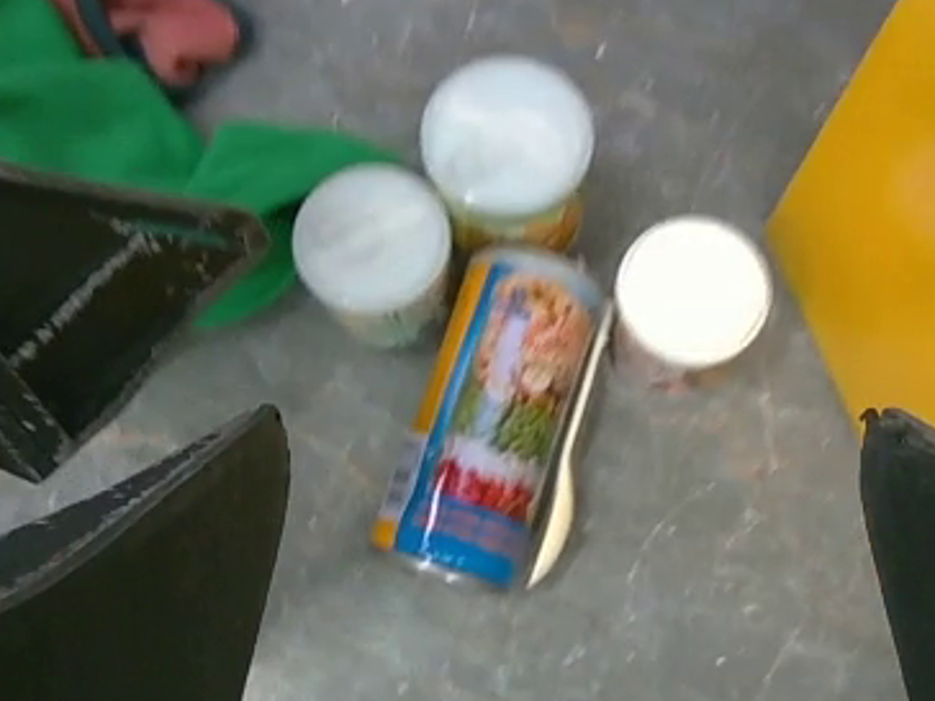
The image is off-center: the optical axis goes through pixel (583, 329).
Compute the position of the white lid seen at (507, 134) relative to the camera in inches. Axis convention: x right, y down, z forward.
[-1.3, -3.3, 17.2]

